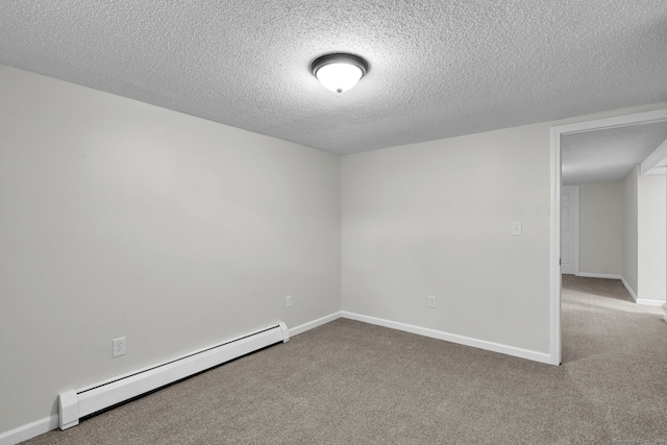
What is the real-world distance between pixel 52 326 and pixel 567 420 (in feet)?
10.8

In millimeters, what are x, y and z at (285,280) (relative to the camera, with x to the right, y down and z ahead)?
(-536, 646, 3717)

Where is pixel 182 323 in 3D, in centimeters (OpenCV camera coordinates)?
(-126, 85, 281)

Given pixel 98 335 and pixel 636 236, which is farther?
pixel 636 236

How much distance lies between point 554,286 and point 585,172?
4138mm

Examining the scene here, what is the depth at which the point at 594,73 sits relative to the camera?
2025mm

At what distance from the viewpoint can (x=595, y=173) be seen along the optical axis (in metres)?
6.06

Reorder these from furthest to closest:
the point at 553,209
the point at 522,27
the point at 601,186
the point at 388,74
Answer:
the point at 601,186, the point at 553,209, the point at 388,74, the point at 522,27

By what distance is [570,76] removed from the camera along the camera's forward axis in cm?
206

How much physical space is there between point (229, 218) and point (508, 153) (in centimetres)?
272

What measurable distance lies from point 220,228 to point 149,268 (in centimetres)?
69

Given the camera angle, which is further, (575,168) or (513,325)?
(575,168)

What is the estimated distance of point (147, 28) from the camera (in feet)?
5.18

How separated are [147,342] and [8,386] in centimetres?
78

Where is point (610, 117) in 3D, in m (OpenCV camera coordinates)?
(2.23, -0.85, 2.71)

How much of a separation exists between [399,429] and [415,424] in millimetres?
118

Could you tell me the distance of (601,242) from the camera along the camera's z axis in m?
7.32

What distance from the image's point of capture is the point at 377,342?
3518 mm

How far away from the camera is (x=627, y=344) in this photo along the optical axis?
3.40m

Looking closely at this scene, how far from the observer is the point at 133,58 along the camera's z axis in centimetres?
188

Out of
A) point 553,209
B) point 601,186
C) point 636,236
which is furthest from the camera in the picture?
point 601,186

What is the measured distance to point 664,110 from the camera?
2.54 m

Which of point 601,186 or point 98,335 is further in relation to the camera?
point 601,186
